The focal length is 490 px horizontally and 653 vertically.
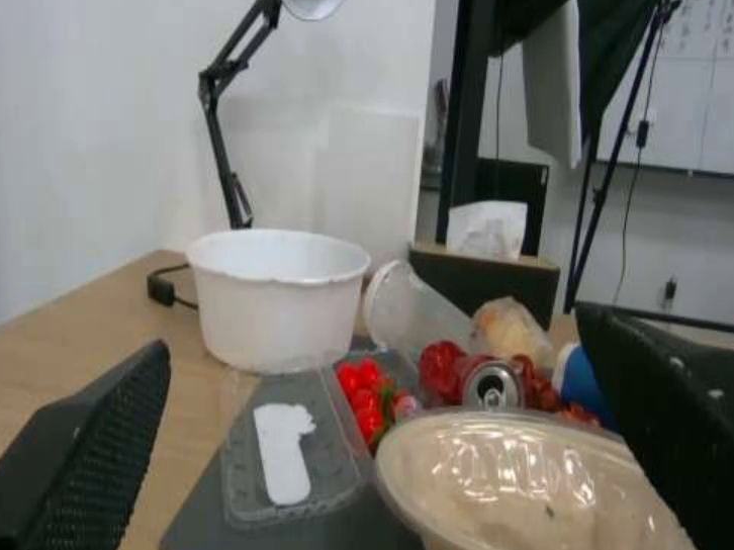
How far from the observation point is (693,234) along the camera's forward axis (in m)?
2.767

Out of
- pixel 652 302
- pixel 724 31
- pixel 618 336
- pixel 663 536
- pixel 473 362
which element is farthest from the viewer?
pixel 652 302

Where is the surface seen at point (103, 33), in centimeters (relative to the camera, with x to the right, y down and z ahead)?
(-46.2, -31.8, 84.2)

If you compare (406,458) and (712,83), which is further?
(712,83)

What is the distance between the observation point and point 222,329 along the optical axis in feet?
1.676

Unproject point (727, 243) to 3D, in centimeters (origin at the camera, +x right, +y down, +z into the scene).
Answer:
(191.5, -12.4, 275.6)

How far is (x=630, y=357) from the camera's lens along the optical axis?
0.100 meters

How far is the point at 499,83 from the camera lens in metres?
2.540

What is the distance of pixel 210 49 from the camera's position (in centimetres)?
83.2

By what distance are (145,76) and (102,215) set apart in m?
0.215

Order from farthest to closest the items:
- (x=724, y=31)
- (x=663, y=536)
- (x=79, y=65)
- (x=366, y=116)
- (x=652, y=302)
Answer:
1. (x=652, y=302)
2. (x=724, y=31)
3. (x=79, y=65)
4. (x=366, y=116)
5. (x=663, y=536)

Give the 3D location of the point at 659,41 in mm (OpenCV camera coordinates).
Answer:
(1320, -787, 2341)

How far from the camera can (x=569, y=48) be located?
3.916 feet

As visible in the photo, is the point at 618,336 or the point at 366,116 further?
the point at 366,116

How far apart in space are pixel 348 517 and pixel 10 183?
35.88 inches

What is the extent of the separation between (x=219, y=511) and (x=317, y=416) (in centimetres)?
12.5

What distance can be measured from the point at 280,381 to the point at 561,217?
2.514m

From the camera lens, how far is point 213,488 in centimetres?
35.3

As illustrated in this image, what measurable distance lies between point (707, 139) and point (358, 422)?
260.0 centimetres

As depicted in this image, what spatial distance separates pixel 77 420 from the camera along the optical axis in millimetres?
80

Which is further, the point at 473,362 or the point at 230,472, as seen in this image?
the point at 473,362

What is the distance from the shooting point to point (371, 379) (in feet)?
1.622

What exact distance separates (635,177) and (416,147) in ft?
7.664
